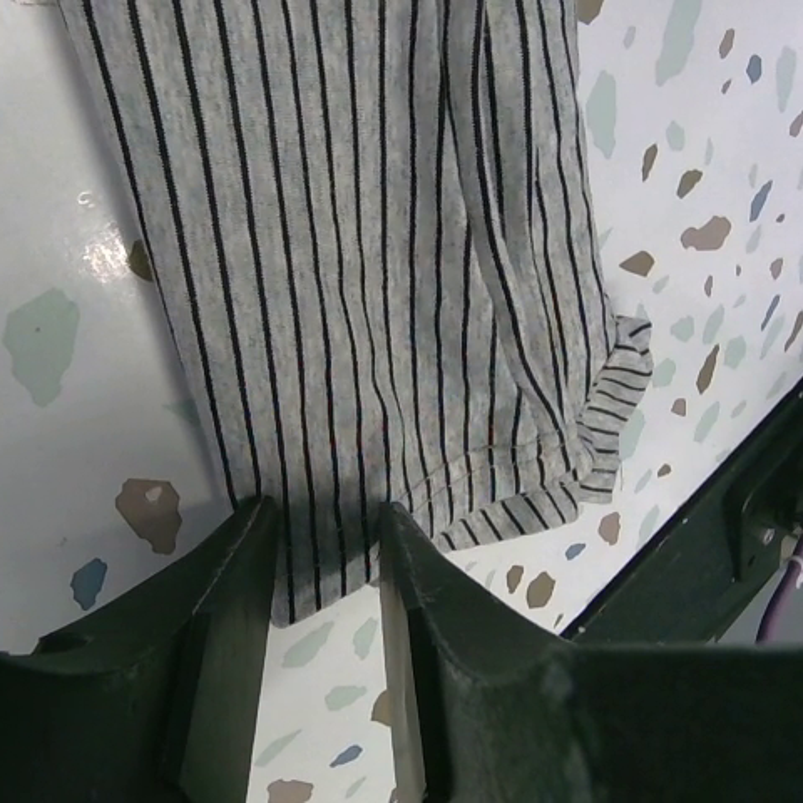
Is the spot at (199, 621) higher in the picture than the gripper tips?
no
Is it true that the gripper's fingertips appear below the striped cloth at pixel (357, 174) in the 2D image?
yes
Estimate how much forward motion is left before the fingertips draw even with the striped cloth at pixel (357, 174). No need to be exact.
around 0.04 meters
